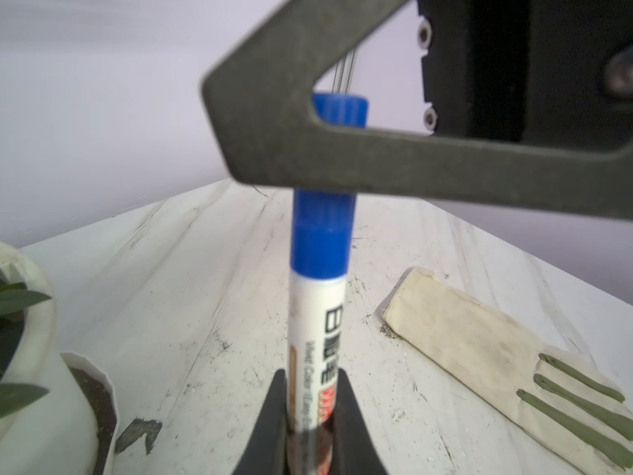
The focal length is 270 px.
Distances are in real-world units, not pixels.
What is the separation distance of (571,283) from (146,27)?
0.726m

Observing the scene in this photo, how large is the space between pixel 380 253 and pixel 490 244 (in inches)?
9.25

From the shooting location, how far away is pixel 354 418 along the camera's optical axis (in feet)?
0.201

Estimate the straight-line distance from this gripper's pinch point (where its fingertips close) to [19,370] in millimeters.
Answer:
113

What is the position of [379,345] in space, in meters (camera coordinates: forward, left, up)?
(0.305, -0.071, -0.114)

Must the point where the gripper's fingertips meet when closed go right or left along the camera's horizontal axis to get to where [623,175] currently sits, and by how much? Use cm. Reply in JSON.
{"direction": "right", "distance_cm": 5.2}

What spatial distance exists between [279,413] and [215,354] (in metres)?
0.232

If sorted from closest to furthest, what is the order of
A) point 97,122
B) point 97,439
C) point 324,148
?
1. point 324,148
2. point 97,439
3. point 97,122

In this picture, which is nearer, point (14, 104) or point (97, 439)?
point (97, 439)

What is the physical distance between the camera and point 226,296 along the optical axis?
0.315 meters

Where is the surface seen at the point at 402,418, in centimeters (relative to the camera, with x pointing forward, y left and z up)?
(25.4, -8.1, -15.8)

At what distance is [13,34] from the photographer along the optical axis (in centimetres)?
25.0

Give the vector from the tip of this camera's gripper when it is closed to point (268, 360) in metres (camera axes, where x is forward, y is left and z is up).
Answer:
(0.175, 0.046, -0.065)

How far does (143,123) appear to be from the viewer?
374mm

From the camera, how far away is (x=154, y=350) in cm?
25.5

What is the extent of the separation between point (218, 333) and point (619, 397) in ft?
1.428

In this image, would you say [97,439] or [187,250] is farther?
[187,250]

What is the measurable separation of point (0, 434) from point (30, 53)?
34.9 centimetres

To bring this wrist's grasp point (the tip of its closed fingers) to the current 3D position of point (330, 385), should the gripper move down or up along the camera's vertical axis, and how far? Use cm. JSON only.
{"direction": "up", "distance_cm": 1.8}

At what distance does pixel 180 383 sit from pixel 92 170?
0.294m

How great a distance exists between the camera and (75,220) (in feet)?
1.179

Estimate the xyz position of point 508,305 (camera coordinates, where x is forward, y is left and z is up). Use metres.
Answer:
(0.392, -0.276, -0.091)

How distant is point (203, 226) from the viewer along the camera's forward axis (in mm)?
396

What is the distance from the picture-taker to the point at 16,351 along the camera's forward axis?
0.109m

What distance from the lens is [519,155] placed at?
0.141 ft

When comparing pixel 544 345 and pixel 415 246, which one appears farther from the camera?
pixel 415 246

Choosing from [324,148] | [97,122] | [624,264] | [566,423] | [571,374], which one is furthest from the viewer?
[624,264]
